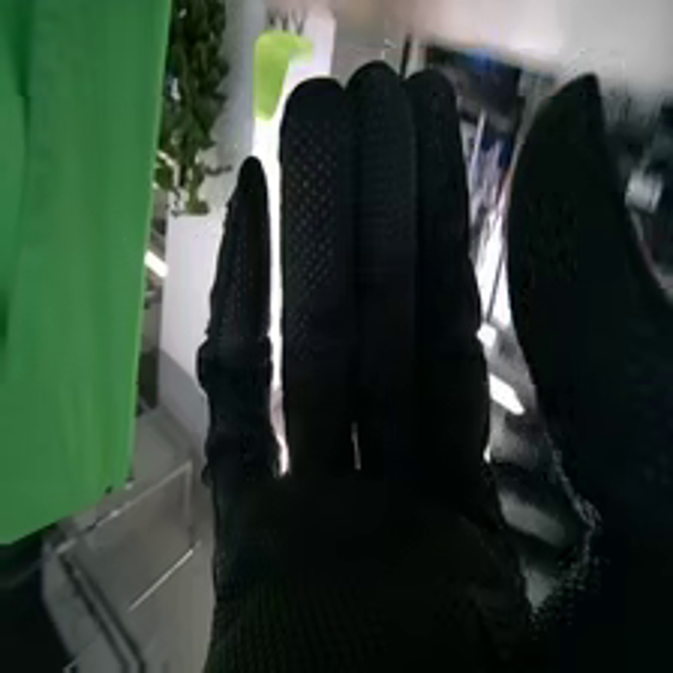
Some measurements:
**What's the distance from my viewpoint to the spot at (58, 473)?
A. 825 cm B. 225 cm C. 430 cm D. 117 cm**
D.

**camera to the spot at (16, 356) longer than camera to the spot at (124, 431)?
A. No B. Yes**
A.

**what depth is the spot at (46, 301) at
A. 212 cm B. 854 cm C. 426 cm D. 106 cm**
D.

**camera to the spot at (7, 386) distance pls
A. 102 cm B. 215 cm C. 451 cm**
A.

